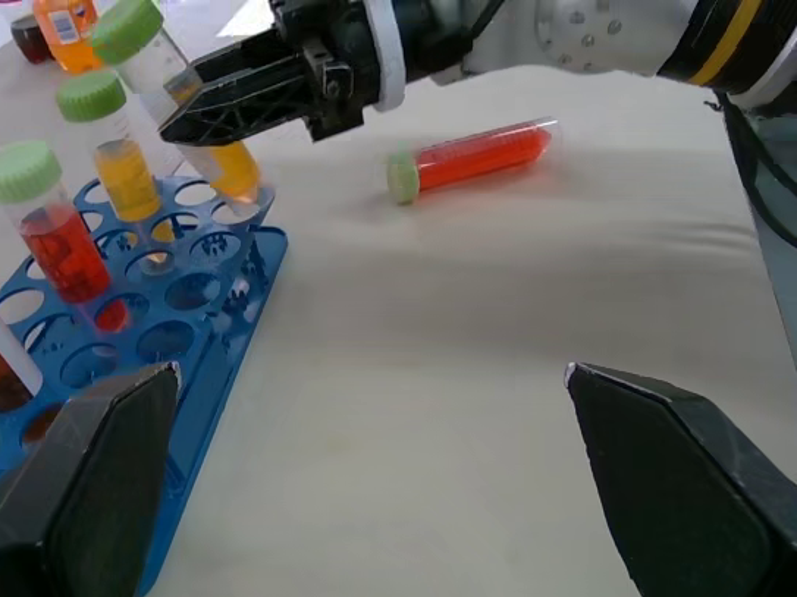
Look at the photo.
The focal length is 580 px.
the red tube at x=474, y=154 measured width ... 28 millimeters
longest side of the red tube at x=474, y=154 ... 112 millimeters
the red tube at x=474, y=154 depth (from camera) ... 380 millimeters
